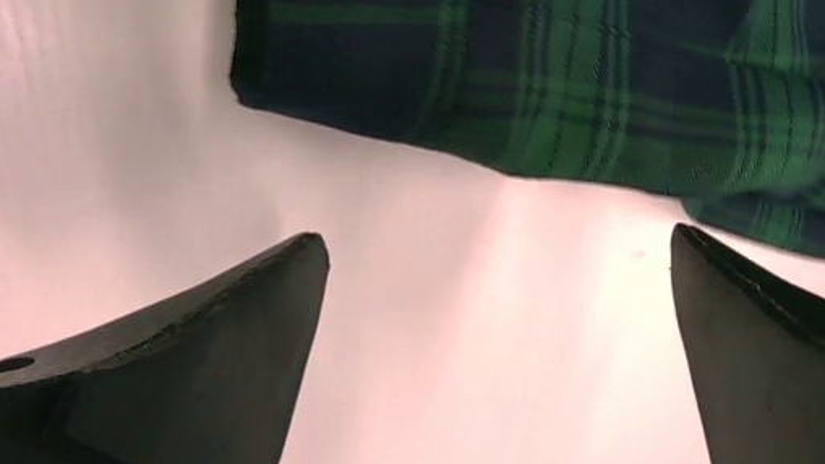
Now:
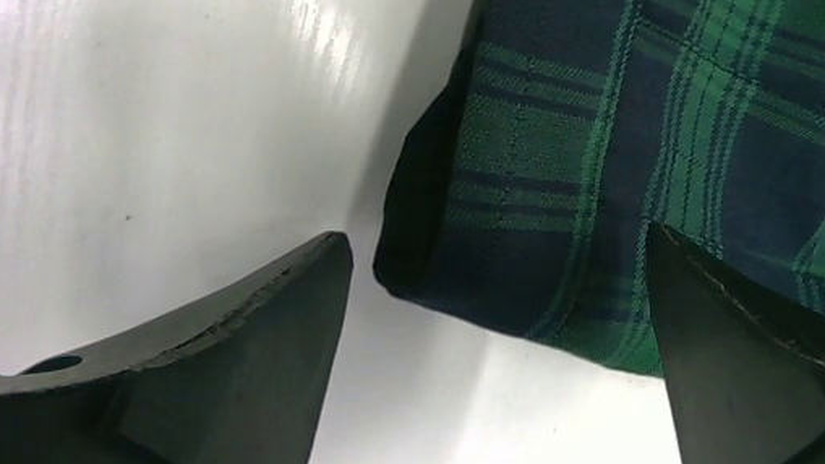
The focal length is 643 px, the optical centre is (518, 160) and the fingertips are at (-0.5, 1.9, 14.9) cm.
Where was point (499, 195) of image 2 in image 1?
out of view
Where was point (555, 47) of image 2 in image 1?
out of view
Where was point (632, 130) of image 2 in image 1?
out of view
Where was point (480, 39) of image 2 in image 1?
out of view
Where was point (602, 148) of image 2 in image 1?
out of view
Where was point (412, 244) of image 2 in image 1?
[253, 49]
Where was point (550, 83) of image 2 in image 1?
out of view
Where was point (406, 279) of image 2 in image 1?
[252, 86]
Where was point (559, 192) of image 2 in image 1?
out of view
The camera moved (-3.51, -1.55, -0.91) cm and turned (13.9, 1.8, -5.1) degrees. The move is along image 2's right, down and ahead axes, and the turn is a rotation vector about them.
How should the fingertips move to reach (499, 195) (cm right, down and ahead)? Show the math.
Same point in image 1: out of view, so can't triangulate
Depth ~ 15.2 cm
Right of the camera = (x - centre x) * depth / focal length = (499 - 518) * 15.2 / 643 = -0.4 cm
Down from the camera = (y - centre y) * depth / focal length = (195 - 160) * 15.2 / 643 = 0.8 cm
From the fingertips = (right, down, depth) - fingertips = (-0.4, 0.8, 15.2) - (-0.5, 1.9, 14.9) = (0.1, -1.1, 0.3) cm
Between the fingers? maybe
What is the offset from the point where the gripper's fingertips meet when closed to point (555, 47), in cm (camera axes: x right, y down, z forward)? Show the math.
Same point in image 1: out of view, so can't triangulate
Depth ~ 15.3 cm
Right of the camera = (x - centre x) * depth / focal length = (555 - 518) * 15.3 / 643 = 0.9 cm
Down from the camera = (y - centre y) * depth / focal length = (47 - 160) * 15.3 / 643 = -2.7 cm
From the fingertips = (right, down, depth) - fingertips = (0.9, -2.7, 15.3) - (-0.5, 1.9, 14.9) = (1.4, -4.6, 0.4) cm
Between the fingers? no
